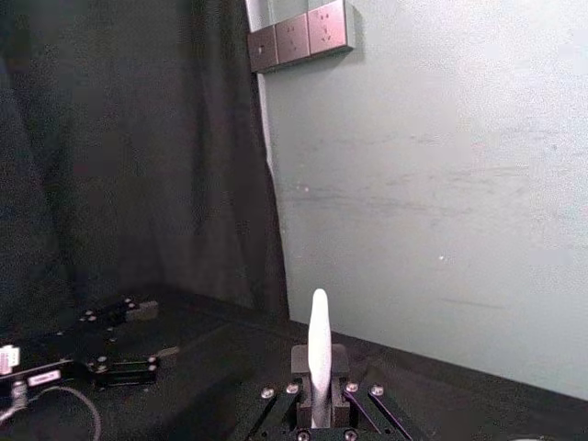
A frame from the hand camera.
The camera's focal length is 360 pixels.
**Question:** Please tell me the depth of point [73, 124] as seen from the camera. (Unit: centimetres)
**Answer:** 71.1 centimetres

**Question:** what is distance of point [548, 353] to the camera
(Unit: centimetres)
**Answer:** 65.9 centimetres

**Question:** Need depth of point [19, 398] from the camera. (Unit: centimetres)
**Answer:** 29.1 centimetres

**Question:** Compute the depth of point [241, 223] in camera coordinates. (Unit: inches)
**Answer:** 37.2 inches

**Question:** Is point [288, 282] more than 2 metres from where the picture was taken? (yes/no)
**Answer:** no

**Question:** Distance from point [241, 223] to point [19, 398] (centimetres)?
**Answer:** 67.3 centimetres

